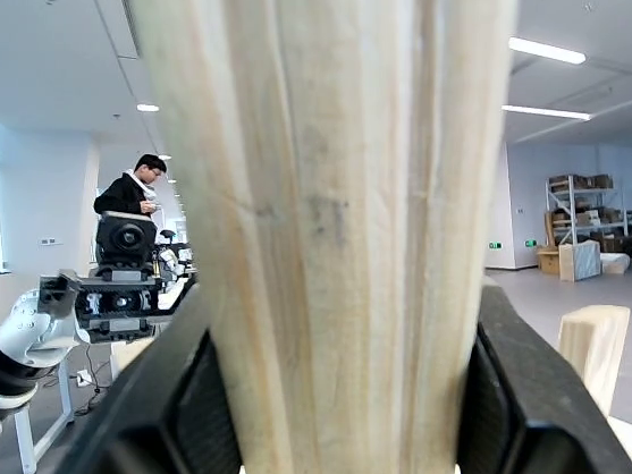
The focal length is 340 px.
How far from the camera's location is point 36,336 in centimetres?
34.2

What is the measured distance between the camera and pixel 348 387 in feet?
0.195

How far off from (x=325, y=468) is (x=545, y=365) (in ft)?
0.152

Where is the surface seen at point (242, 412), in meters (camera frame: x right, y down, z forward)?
(-0.014, 0.033, 0.066)

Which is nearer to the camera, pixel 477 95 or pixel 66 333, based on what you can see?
pixel 477 95

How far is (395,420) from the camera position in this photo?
0.062 metres

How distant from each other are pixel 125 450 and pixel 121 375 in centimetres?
1.4

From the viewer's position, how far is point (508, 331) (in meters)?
0.062

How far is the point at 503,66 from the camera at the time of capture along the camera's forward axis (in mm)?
46

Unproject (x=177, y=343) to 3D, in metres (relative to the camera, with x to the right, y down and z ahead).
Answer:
(-0.025, 0.019, 0.064)

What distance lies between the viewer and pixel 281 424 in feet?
0.211

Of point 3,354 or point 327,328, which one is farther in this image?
point 3,354

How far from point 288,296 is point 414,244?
0.022 meters

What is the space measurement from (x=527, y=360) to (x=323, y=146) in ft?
0.160

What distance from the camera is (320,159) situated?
0.154 ft

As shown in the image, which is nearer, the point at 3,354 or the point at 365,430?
the point at 365,430

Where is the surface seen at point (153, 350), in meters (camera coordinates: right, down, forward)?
(-0.029, 0.021, 0.064)

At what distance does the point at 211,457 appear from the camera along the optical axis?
61 millimetres

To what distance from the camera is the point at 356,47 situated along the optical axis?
1.62 inches
